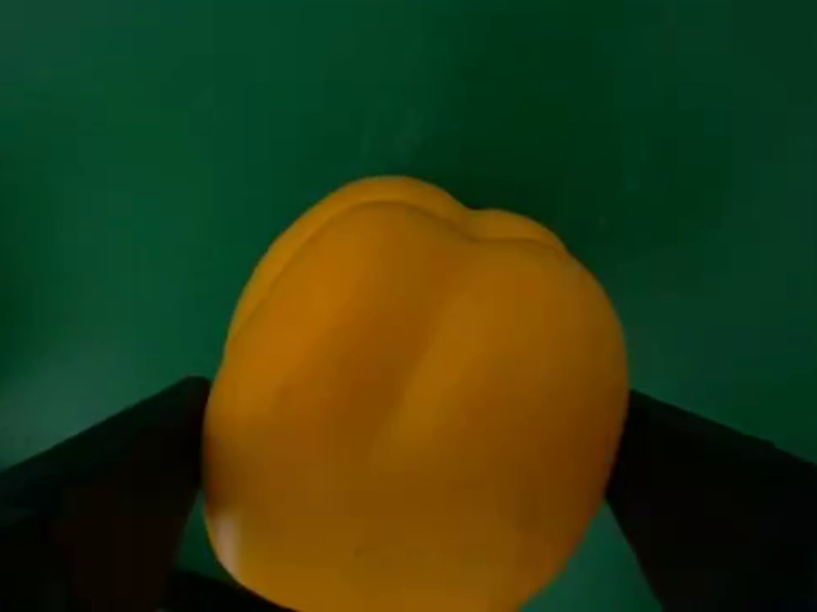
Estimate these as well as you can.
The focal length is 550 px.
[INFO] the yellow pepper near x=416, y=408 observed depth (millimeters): 83
